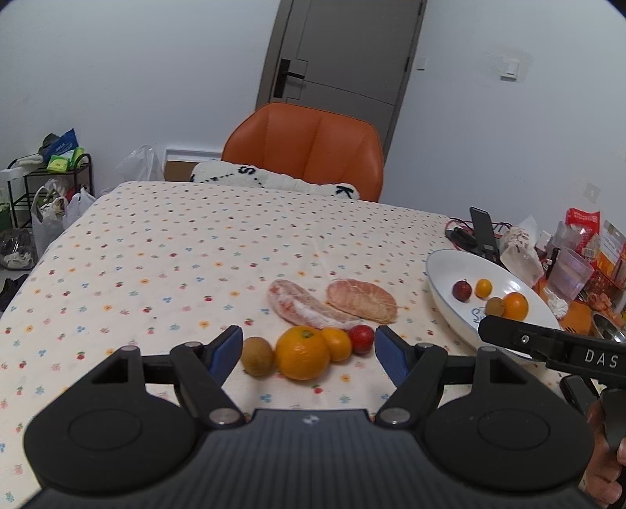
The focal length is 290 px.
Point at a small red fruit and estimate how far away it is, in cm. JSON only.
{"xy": [361, 338], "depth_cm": 21.7}
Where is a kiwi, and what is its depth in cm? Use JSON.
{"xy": [257, 356], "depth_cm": 18.3}
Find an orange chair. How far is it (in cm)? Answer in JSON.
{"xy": [309, 148], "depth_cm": 83.6}
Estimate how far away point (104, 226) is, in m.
0.298
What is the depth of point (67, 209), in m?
1.024
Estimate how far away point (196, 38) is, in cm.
114.9
